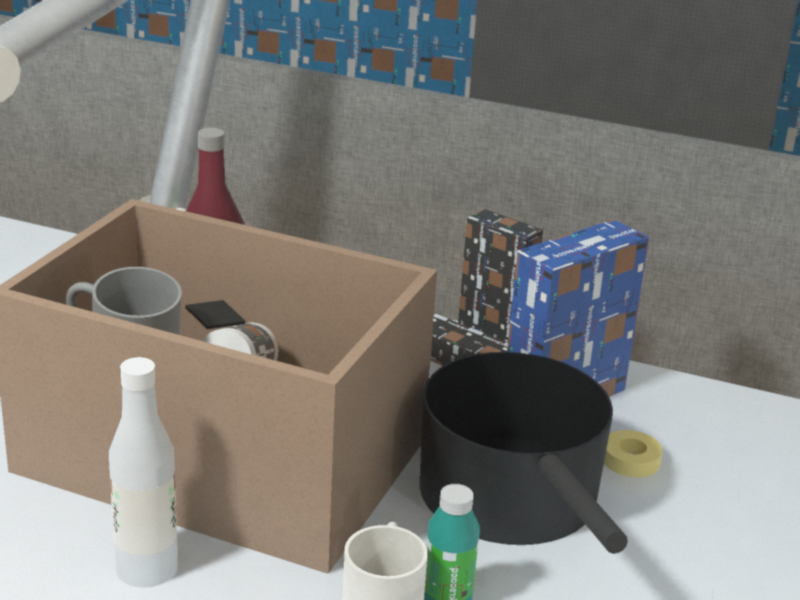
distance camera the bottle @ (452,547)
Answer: Measured from the camera, the bottle @ (452,547) is 1.23 metres away.
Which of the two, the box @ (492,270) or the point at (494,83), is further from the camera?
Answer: Of the pair the box @ (492,270) and the point at (494,83), the one farther out is the point at (494,83).
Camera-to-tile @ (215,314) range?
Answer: The depth of the tile @ (215,314) is 1.45 metres.
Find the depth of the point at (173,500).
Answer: The depth at the point at (173,500) is 1.26 metres.
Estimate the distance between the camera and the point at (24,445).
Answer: The point at (24,445) sits 1.40 metres from the camera.
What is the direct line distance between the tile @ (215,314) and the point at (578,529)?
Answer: The vector from the tile @ (215,314) to the point at (578,529) has a length of 0.45 metres.
